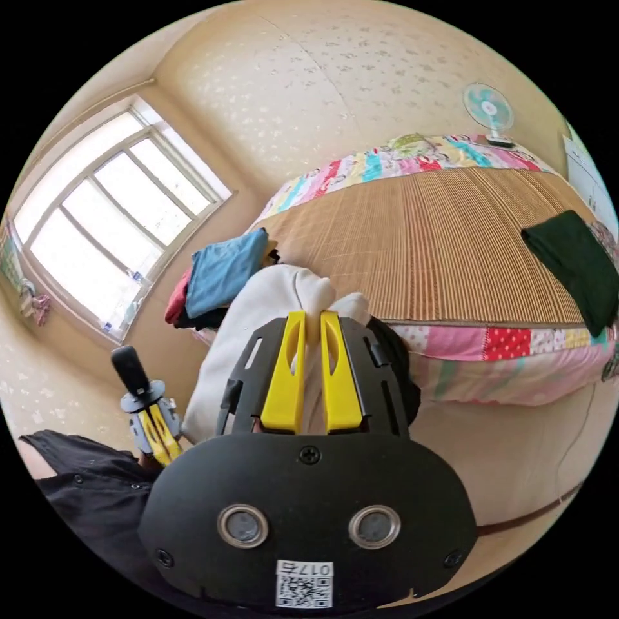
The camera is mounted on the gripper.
**Question:** Can you see whether the point at x=175, y=192 or the point at x=463, y=256 is farther from the camera?
(A) the point at x=175, y=192 (B) the point at x=463, y=256
**Answer:** A

**Question:** Could you check which is nearer to the camera, the point at x=382, y=238 or the point at x=307, y=247?
(A) the point at x=382, y=238 (B) the point at x=307, y=247
**Answer:** A

**Question:** Give me the range from the camera to the point at x=363, y=161.
(A) 1451 mm (B) 3039 mm (C) 2100 mm (D) 1003 mm
**Answer:** D

**Question:** depth of the point at x=420, y=336
(A) 309 mm (B) 186 mm
**Answer:** A

